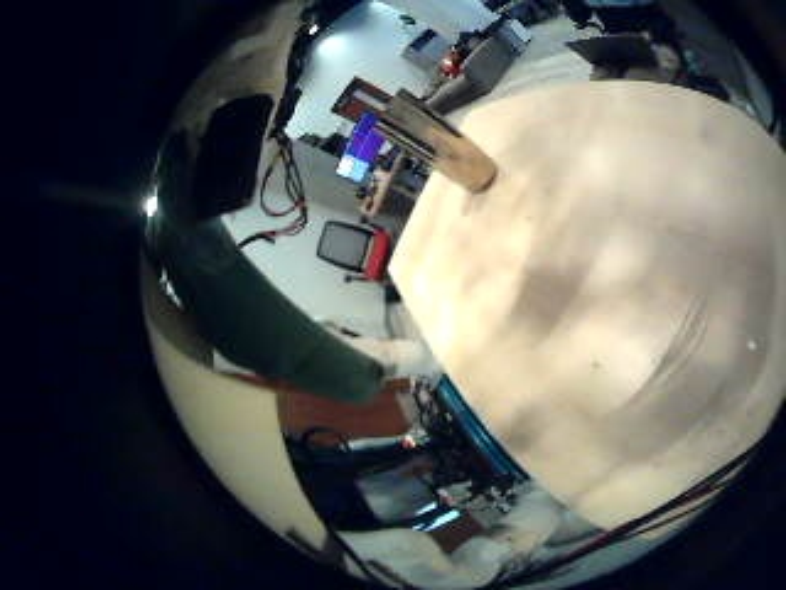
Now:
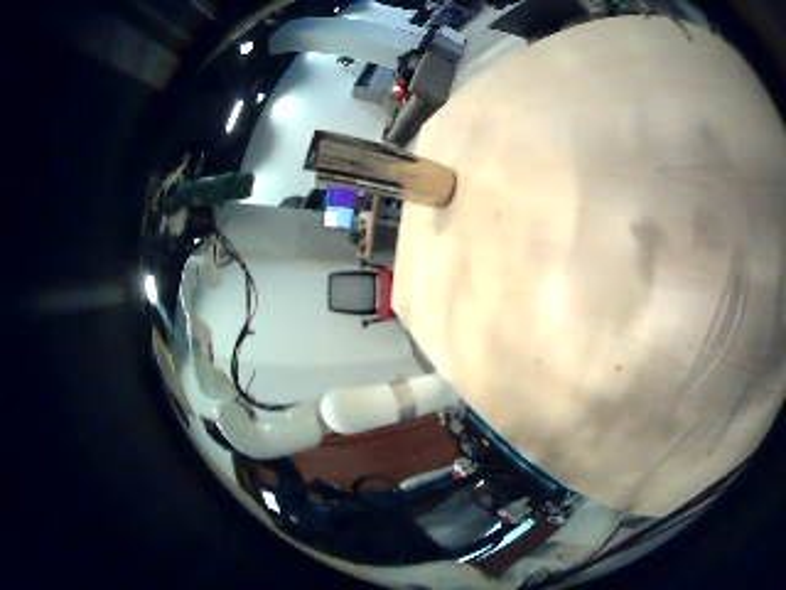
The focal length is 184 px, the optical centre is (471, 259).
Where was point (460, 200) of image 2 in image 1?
[494, 192]
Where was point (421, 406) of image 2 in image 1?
[400, 369]
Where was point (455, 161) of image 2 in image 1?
[498, 155]
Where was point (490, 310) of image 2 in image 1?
[495, 296]
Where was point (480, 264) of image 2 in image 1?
[497, 254]
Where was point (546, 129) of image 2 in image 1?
[592, 162]
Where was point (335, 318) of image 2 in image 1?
[319, 265]
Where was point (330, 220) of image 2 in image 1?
[343, 168]
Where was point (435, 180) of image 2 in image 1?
[477, 167]
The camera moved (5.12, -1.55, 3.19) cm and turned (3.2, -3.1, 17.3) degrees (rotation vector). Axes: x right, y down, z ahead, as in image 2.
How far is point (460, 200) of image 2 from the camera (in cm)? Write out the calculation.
In image 1: (494, 192)
Lens distortion: small
Without the rotation = (494, 192) rotated by (-3.2, 3.1, -17.3) degrees = (484, 198)
Disparity in x = 484 - 460 = 24 px
Pixels from centre = 484 - 471 = 13 px
Depth = (focal length × move right - pixels from centre × move ahead) / disparity = (184 × 5.12 - 13 × 3.19) / 24 = (942.08 - 41.47) / 24 = 900.61 / 24 = 37.5 cm
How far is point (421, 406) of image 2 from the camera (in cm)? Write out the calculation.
In image 1: (400, 369)
Lens distortion: too large to triangulate
Depth by eye ≈ 32.9 cm
